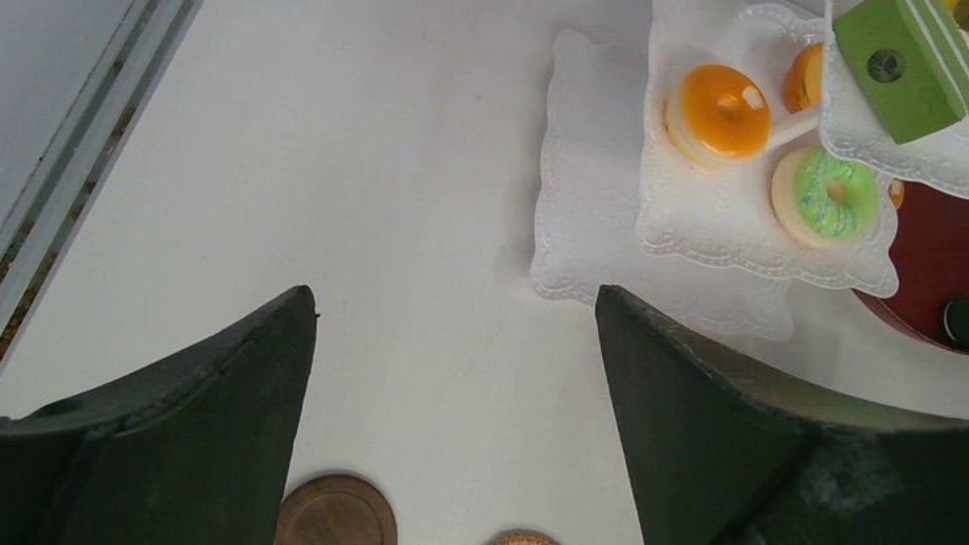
Q1. If a waterline drawn on the image rose steadily from its bottom edge, which of the green donut @ (838, 221) or the orange donut @ (717, 110) would it reach first? Answer in JSON.
A1. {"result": "the green donut"}

Q2. If I flick the green donut @ (838, 221) sideways toward whichever left-or-right border of the image is farthest, does it go right or left? Answer in JSON.
A2. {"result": "left"}

Q3. If the photo were a map with north at the top, would the green donut @ (838, 221) be north of the orange donut @ (717, 110)? Answer in JSON.
A3. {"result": "no"}

Q4. Which vertical edge of the picture, right or left, is furthest from the green donut @ (838, 221)? Answer in JSON.
A4. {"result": "left"}

